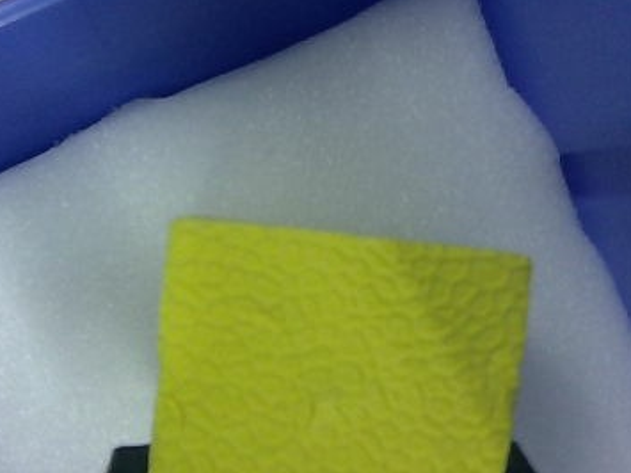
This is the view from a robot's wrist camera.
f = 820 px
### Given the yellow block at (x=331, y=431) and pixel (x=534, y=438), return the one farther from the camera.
Pixel (x=534, y=438).

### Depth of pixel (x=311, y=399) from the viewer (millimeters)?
Roughly 136 millimeters.

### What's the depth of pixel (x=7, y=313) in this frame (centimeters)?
Roughly 20.2 centimeters.

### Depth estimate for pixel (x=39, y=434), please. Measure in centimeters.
Roughly 20.5 centimeters.

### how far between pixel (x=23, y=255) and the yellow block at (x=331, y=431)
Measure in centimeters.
Roughly 10.3 centimeters.

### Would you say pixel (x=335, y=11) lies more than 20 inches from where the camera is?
No.

